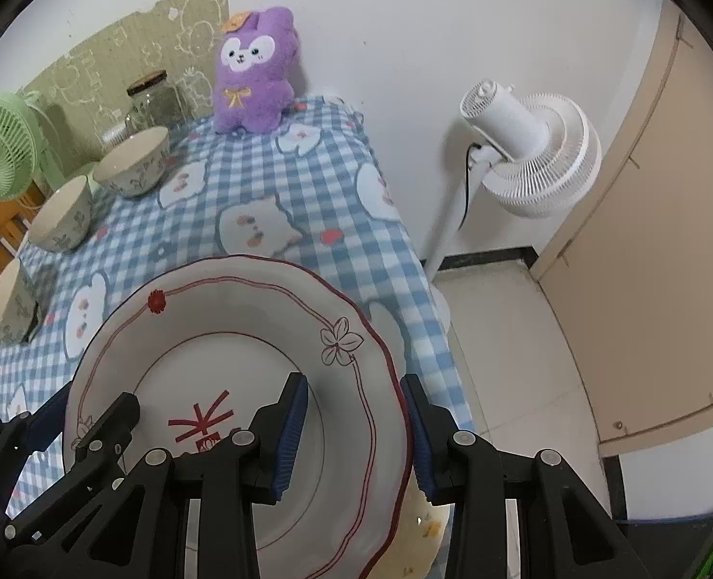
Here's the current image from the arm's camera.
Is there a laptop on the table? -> No, there is no laptop on the table.
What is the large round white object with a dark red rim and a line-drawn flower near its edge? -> A plate
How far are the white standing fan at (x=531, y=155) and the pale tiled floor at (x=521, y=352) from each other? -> About 81.1 cm.
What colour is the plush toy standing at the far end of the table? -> The plush toy is purple.
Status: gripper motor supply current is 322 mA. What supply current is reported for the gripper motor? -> The reported gripper motor supply current is 322 mA.
